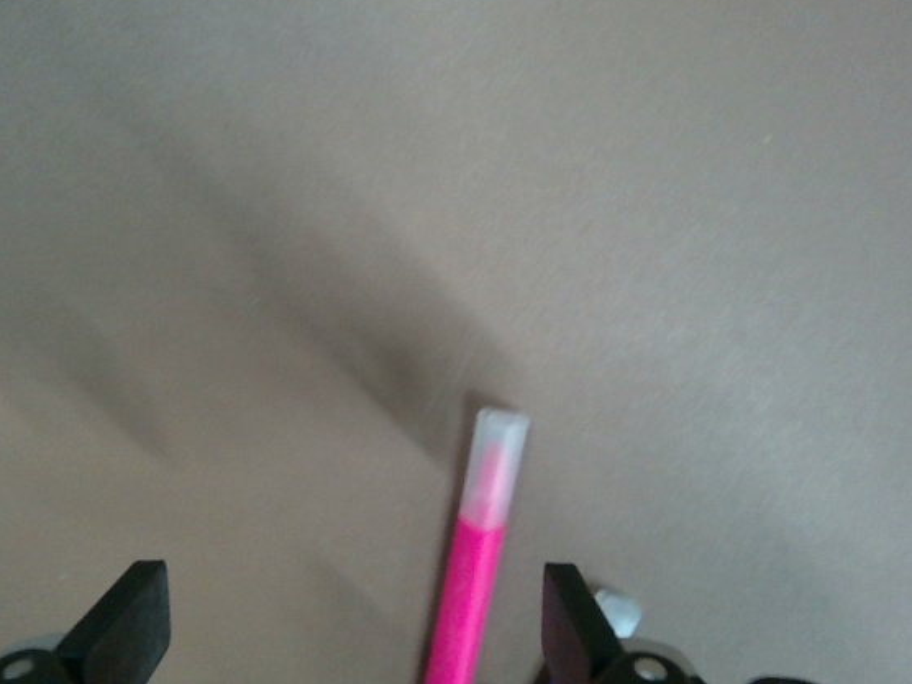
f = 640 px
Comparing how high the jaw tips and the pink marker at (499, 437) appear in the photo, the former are lower.
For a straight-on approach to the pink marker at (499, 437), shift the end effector 42 millimeters right and 37 millimeters up.
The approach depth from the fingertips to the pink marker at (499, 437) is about 33 millimeters.
